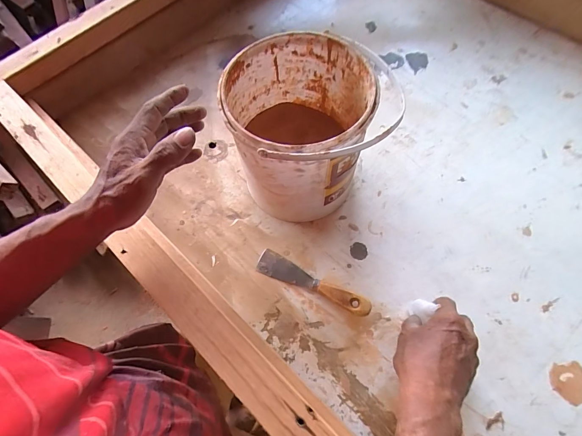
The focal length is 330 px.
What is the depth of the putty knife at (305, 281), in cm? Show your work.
Edges: (258, 258), (371, 309)
True span across the view ~ 17.4 cm
Apparent span = sqrt((371 - 258)**2 + (309 - 258)**2) = 124 px
Distance = focal length * true span / apparent span = 330 * 17.4 / 124 = 46.3 cm
